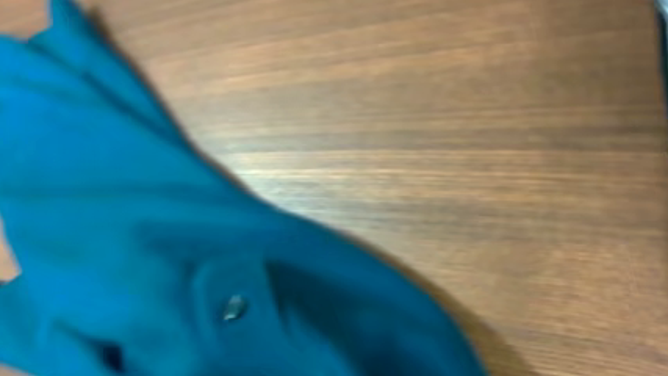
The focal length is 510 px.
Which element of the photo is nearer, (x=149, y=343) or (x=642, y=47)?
(x=149, y=343)

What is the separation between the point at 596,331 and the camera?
23.3 centimetres

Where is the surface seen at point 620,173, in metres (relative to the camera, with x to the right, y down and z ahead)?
(0.141, -0.007, 0.253)

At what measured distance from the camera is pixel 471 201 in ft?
0.925

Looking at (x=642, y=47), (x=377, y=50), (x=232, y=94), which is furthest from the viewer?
(x=232, y=94)

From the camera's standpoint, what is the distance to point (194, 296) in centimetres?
22.3

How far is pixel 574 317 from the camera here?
239 millimetres

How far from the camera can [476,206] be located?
0.280 m

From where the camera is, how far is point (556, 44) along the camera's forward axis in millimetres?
292

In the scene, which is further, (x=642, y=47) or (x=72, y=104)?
(x=72, y=104)

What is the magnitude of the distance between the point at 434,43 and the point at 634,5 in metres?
0.109

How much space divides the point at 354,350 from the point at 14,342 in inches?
11.85

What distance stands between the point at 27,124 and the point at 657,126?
483mm

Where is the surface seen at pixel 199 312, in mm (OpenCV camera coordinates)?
(-58, 54, 214)

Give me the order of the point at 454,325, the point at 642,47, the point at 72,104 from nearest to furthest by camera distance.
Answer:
the point at 454,325
the point at 642,47
the point at 72,104

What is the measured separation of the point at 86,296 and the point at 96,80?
23.6 centimetres

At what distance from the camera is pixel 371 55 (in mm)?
348

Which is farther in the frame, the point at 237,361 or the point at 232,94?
the point at 232,94

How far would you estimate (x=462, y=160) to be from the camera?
0.961ft

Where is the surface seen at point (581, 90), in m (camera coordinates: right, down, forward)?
(0.132, -0.052, 0.277)

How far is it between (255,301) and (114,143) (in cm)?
25.6

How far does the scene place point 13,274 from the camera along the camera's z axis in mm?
449

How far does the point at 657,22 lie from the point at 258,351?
0.846 feet
